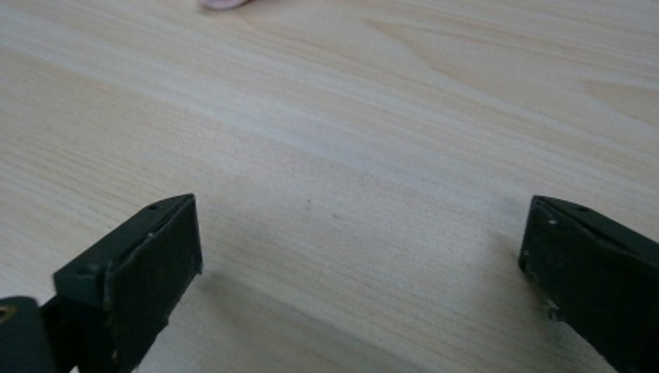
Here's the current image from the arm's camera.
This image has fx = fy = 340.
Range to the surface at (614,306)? approx. 0.063 m
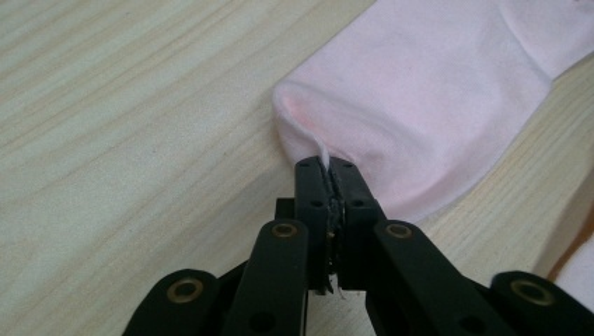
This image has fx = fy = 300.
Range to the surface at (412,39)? approx. 0.130 m
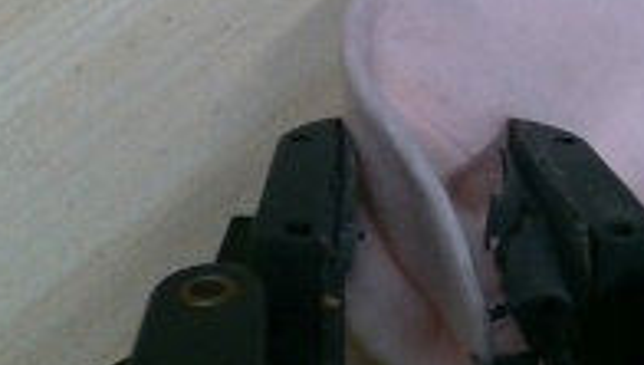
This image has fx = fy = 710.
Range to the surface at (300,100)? approx. 0.124 m
